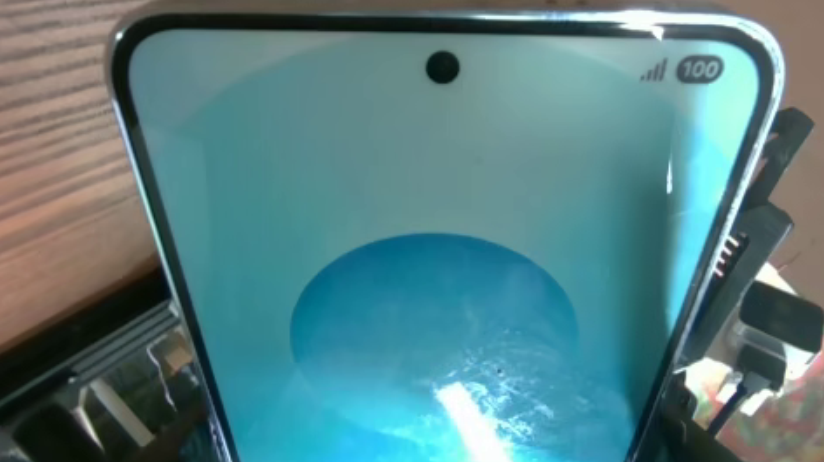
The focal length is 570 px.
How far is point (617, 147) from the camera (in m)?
0.06
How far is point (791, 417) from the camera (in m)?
2.38
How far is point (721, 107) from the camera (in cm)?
6.0
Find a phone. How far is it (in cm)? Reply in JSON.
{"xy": [442, 169], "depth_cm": 6.4}
